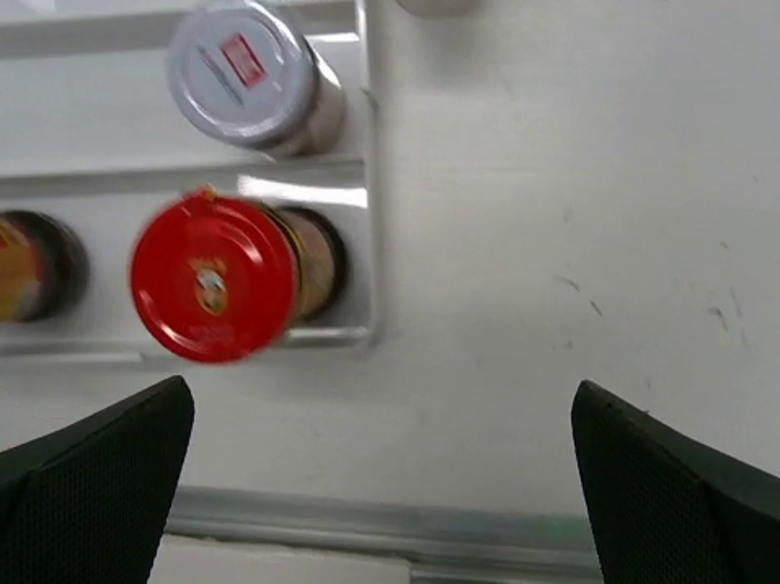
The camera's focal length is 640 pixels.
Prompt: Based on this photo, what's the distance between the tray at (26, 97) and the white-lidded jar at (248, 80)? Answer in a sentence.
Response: I get 7.6 inches.

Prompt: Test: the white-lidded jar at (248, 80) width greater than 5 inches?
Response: Nope.

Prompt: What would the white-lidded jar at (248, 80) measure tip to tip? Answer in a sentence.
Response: That's around 3.4 inches.

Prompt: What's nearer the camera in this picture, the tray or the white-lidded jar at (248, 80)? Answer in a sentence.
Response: The white-lidded jar is the nearer one.

